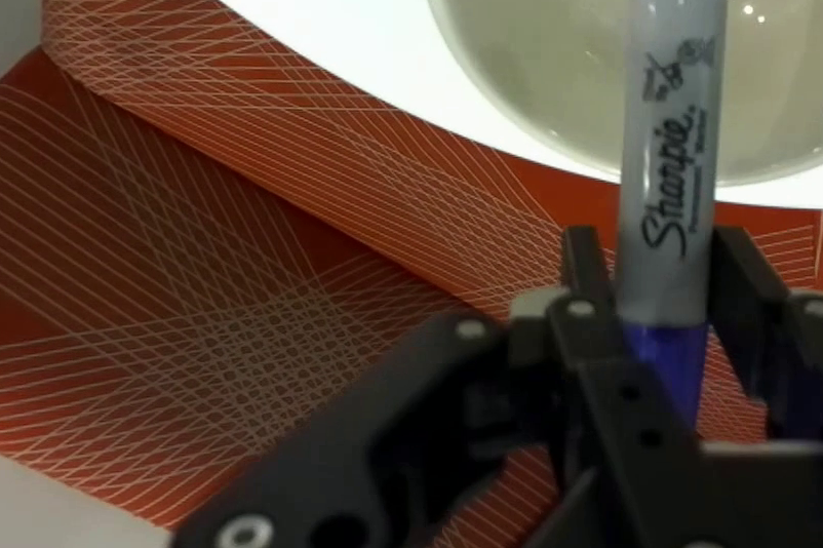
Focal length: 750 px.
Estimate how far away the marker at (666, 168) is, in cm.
15.0
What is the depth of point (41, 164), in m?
0.772
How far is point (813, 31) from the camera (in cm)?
20.7
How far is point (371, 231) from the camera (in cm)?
86.1
